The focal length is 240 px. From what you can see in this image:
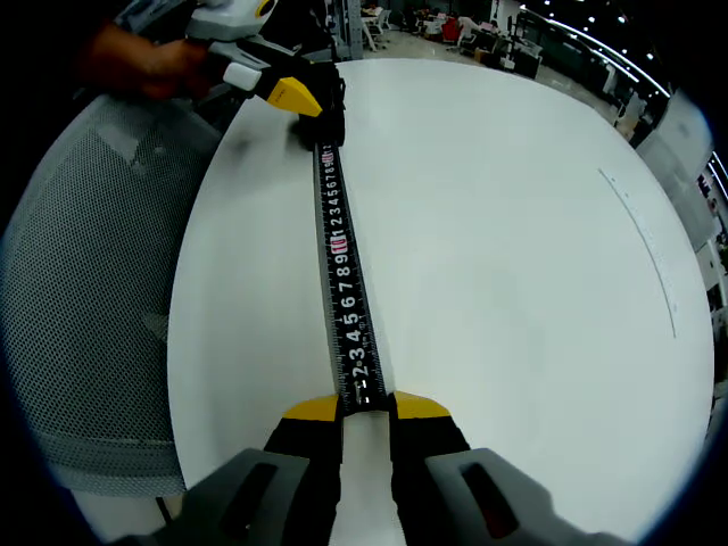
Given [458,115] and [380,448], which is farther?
[458,115]

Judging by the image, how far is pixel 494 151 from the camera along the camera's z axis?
0.712ft

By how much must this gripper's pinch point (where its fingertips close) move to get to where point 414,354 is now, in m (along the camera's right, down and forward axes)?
(0.024, -0.018, 0.012)

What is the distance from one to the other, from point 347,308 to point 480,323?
8.6 centimetres

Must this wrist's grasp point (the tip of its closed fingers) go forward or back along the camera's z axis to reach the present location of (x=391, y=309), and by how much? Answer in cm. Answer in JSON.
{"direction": "forward", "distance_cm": 2.4}

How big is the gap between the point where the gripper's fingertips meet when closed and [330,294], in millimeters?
64

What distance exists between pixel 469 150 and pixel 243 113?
36.3 cm

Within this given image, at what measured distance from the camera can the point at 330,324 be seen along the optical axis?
0.144m

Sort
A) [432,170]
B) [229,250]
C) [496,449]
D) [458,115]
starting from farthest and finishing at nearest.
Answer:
[458,115]
[432,170]
[229,250]
[496,449]

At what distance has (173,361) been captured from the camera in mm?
138

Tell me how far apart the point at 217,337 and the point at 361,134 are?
24.0cm

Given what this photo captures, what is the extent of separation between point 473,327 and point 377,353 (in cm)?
6.6

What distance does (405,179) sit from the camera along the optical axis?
196mm

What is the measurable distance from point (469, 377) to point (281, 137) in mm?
308

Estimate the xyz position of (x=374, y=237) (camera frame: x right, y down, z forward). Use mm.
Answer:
(5, -32, 172)

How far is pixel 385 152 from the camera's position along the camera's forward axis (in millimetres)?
213

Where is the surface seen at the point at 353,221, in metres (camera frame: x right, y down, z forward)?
(-0.011, -0.046, 0.179)

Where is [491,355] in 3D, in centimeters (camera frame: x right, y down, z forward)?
(7.9, 4.7, 13.4)

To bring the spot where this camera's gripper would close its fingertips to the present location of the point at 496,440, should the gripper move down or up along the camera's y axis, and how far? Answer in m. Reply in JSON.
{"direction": "down", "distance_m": 0.038}

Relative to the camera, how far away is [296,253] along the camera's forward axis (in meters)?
0.170

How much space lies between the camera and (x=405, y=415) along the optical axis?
0.273 feet

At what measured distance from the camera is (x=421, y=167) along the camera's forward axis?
202 mm

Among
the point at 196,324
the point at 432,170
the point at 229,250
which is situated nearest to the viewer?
the point at 196,324

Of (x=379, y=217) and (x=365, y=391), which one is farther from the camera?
(x=379, y=217)

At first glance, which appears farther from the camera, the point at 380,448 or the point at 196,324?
the point at 196,324

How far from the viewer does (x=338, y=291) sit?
146 millimetres

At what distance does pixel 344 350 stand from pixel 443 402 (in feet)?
0.218
